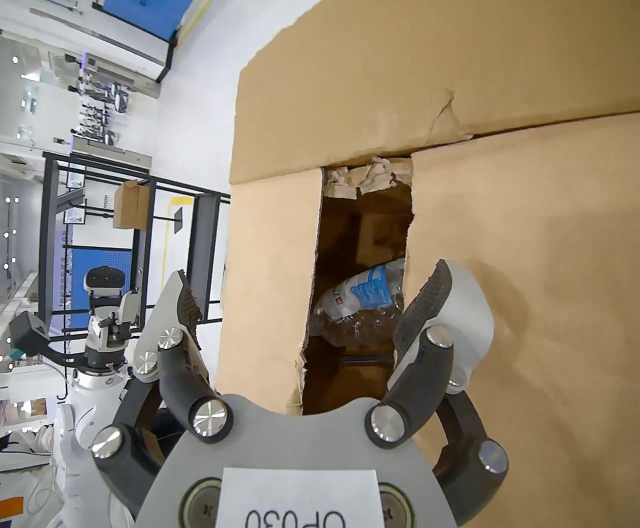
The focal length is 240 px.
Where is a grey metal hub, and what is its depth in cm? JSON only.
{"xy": [210, 418], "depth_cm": 5.5}
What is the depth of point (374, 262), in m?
0.303
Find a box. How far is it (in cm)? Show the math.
Position in the image: (132, 197)
Endpoints: (130, 228), (132, 180)
Size in the image = √((132 − 130)² + (228 − 180)²) = 48 px
Actual size ≈ 21.4 cm
Distance = focal length × actual size / size in the image = 240 × 21.4 / 48 = 107.0 cm
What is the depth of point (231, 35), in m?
2.045
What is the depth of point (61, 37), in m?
2.503
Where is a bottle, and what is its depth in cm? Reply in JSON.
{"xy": [336, 319], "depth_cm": 29.1}
